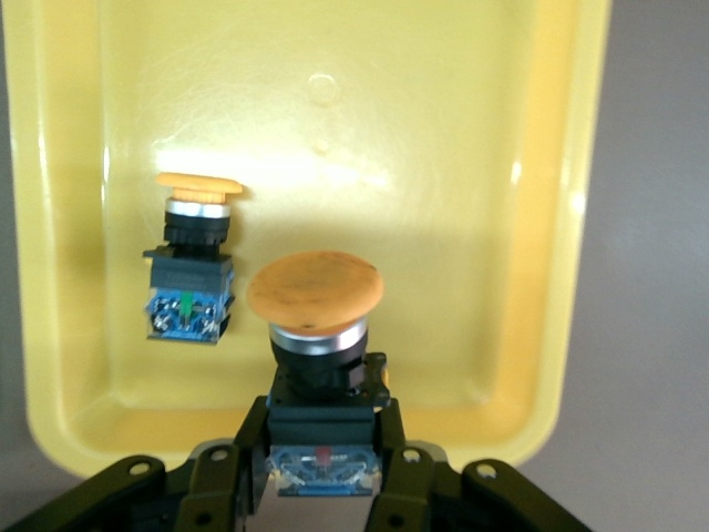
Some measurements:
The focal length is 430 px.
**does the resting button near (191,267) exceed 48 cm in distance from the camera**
Nope

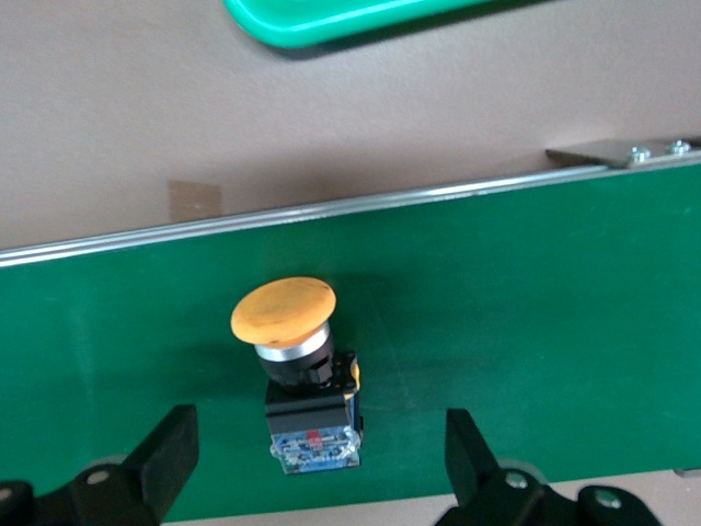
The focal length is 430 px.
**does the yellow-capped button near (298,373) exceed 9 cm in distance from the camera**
Yep

